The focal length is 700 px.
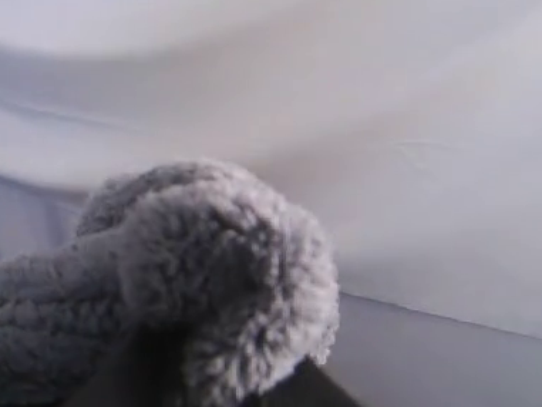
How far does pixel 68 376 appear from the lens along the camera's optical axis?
111 mm

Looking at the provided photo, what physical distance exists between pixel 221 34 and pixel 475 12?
0.36 meters

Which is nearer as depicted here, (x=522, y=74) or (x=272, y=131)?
(x=522, y=74)

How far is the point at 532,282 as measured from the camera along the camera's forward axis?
0.91 m

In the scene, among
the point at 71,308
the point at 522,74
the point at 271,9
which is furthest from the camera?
the point at 271,9

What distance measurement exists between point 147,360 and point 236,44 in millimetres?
965

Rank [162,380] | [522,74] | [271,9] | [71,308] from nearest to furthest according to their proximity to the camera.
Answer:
[162,380] → [71,308] → [522,74] → [271,9]

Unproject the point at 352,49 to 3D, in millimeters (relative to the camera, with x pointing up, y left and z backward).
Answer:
(203, -106, -932)

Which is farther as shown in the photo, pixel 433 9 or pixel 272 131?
pixel 272 131

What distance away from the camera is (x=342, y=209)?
101.8 cm

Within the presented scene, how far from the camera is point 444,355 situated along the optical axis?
1.01 metres

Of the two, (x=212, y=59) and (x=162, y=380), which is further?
(x=212, y=59)

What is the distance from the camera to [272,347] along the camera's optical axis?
0.304 feet

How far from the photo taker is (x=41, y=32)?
121.6 cm

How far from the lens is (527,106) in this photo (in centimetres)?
84.3

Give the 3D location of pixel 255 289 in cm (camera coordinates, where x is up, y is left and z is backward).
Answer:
(-1.1, 0.2, -9.4)

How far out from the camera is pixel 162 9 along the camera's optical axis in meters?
1.07

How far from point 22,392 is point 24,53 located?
124.8 cm

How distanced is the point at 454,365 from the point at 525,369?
0.304 ft

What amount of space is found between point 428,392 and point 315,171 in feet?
1.16

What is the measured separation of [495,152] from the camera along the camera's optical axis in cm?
87.9

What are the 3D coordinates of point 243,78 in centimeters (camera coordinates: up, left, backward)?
(18.4, 4.0, -103.2)
